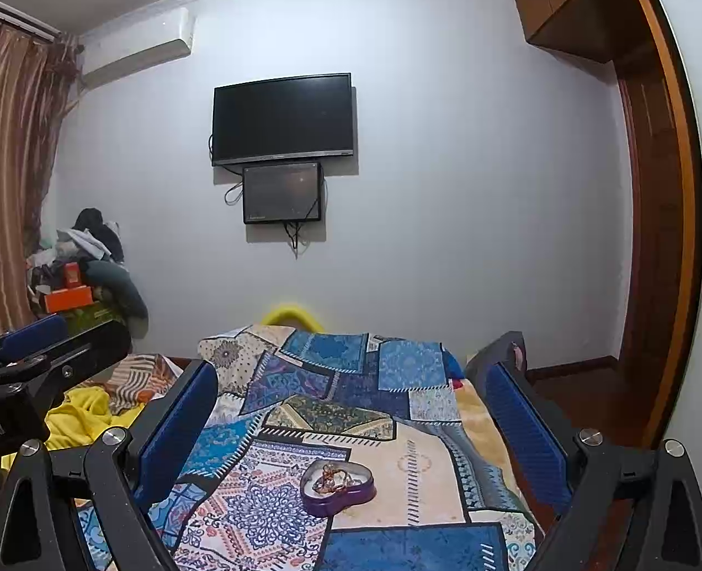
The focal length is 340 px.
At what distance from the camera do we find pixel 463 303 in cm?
171.6

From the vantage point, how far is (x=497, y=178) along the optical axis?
1594 millimetres

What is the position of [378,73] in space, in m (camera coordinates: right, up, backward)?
(0.146, 1.083, -1.510)

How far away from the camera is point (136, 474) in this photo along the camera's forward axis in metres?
0.066

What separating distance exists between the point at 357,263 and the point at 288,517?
139.0cm

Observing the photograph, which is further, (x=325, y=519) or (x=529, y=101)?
(x=529, y=101)

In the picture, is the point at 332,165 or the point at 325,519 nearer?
the point at 325,519

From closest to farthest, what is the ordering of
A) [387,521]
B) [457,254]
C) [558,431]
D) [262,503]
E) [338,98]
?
[558,431], [387,521], [262,503], [338,98], [457,254]

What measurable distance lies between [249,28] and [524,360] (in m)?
2.300

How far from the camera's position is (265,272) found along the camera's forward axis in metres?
1.706

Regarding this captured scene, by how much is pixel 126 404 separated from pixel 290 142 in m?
1.327

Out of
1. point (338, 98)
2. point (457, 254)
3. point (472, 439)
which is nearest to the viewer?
point (472, 439)

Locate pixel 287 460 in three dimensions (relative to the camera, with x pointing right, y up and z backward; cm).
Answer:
(-10.1, -28.4, -49.5)

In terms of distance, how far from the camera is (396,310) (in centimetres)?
173.0

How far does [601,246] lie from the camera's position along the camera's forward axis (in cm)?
164.3

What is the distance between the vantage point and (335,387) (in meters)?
0.895

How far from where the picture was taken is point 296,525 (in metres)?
0.348

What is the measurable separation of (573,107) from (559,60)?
32.0 cm

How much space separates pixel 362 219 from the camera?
5.406 ft

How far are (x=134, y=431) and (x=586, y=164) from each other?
2194 millimetres

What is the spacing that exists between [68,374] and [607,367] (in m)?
2.562

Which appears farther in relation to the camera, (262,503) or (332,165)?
(332,165)

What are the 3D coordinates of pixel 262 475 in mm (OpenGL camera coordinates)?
(-133, -292, -454)
